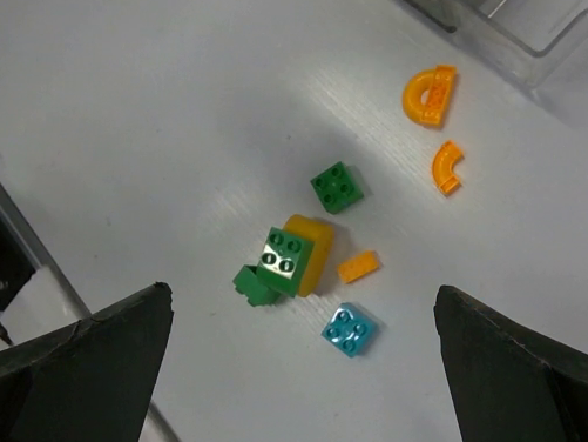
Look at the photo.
- depth of the surface at <193, 114>
- ~0.477 m
- Is the single green brick at <336, 187> in excess of 0.2 m from the lens? (Y/N)
- Y
- Tell me which of the surface at <448, 12> and the surface at <52, 15> sits nearer to the lens.
- The surface at <448, 12>
